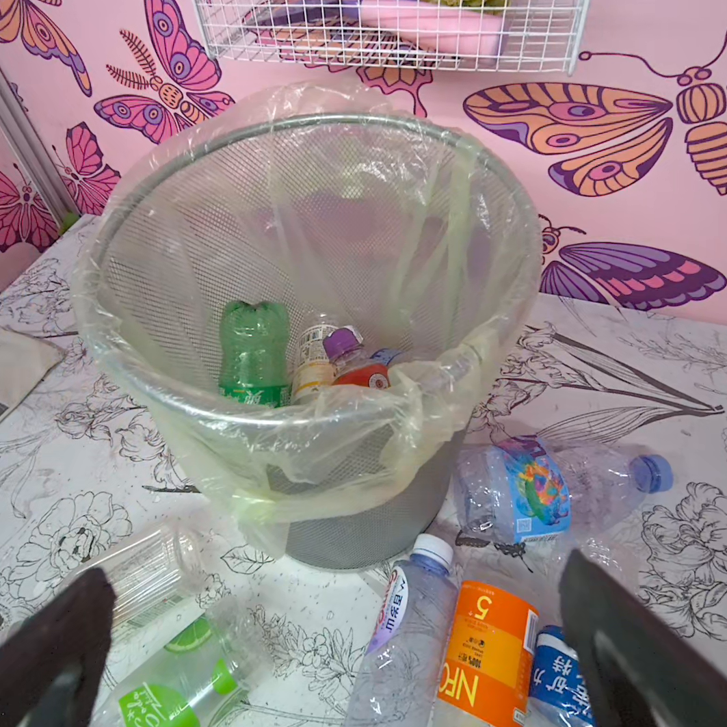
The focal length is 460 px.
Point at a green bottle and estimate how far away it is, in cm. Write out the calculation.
Location: (255, 327)
Edge pixels: (222, 353), (285, 353)
Size in pixels = 285 - 222 = 63 px
True size ~ 5.2 cm
Depth = focal length * true size / size in pixels = 460 * 5.2 / 63 = 38.0 cm
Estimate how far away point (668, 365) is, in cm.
52.3
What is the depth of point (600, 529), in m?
0.42
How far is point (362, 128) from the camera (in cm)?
35.8
